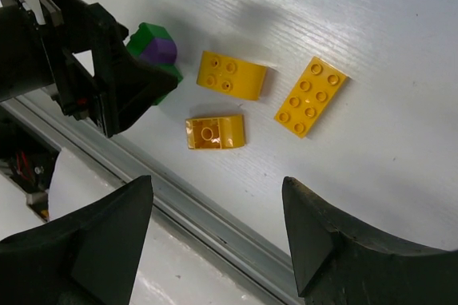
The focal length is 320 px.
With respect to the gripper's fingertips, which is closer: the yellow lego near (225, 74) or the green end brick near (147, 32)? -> The yellow lego.
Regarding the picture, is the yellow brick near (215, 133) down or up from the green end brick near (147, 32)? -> Down.
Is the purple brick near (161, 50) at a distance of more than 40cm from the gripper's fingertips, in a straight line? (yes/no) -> No.
